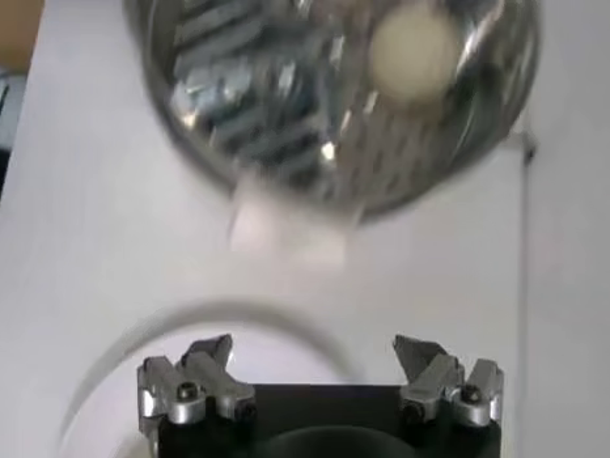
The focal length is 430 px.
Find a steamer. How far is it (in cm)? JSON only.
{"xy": [265, 119], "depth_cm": 34.6}
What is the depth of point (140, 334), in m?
0.44
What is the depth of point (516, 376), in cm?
50.1
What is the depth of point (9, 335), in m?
0.42
